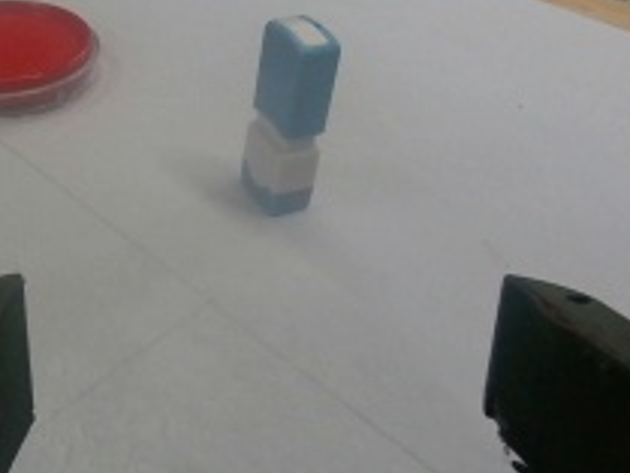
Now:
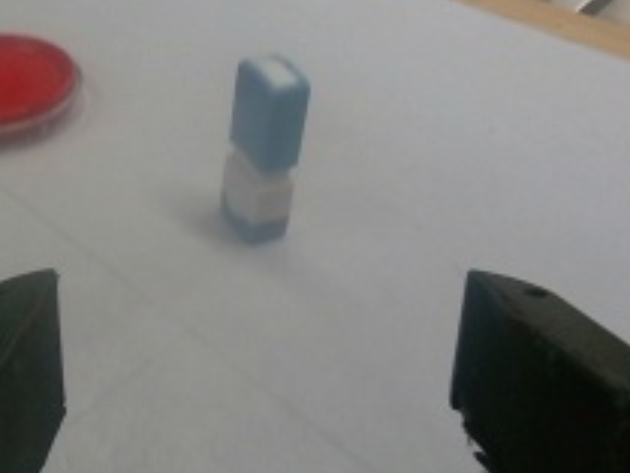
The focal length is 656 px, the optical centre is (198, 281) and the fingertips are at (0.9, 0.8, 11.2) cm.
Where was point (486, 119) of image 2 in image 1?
[516, 95]
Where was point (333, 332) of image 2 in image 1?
[359, 306]
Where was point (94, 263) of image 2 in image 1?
[111, 231]
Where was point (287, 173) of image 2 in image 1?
[313, 140]
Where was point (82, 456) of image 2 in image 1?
[98, 426]
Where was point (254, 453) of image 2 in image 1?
[278, 425]
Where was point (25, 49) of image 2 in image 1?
[42, 16]
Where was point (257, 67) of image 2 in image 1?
[286, 27]
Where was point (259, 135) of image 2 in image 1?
[286, 99]
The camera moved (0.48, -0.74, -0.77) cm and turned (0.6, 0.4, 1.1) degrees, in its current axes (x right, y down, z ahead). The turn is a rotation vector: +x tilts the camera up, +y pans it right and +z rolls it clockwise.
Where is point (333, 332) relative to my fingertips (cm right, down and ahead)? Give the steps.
In image 1: (359, 306)
Lens distortion: small
With the camera's turn undone = (359, 306) rotated by (-0.6, -0.4, -1.1) degrees = (355, 310)
Parallax in x = 355 - 333 = 22 px
Pixels from centre = 355 - 198 = 157 px
Depth = (focal length * move right - pixels from centre * move ahead) / parallax = (656 * 0.48 - 157 * (-0.77)) / 22 = (314.88 - (-120.89)) / 22 = 435.77 / 22 = 19.8 cm
Right of the camera = (x - centre x) * depth / focal length = (333 - 198) * 19.8 / 656 = 4.1 cm
Down from the camera = (y - centre y) * depth / focal length = (332 - 281) * 19.8 / 656 = 1.5 cm
Offset = (right, down, depth) - fingertips = (4.1, 1.5, 19.8) - (0.9, 0.8, 11.2) = (3.2, 0.7, 8.6) cm
Between the fingers? no
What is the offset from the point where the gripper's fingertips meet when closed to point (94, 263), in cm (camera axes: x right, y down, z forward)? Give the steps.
In image 1: (111, 231)
Lens distortion: small
With the camera's turn undone = (111, 231) rotated by (-0.6, -0.4, -1.1) degrees = (106, 240)
Parallax in y = 240 - 263 = -23 px
Pixels from centre = 240 - 281 = -41 px
Depth = (focal length * move down - pixels from centre * move ahead) / parallax = (656 * (-0.74) - (-41) * (-0.77)) / (-23) = (-485.44 - 31.57) / (-23) = -517.01 / (-23) = 22.5 cm
Right of the camera = (x - centre x) * depth / focal length = (94 - 198) * 22.5 / 656 = -3.6 cm
Down from the camera = (y - centre y) * depth / focal length = (263 - 281) * 22.5 / 656 = -0.6 cm
Offset = (right, down, depth) - fingertips = (-3.6, -0.6, 22.5) - (0.9, 0.8, 11.2) = (-4.5, -1.4, 11.3) cm
Between the fingers? no
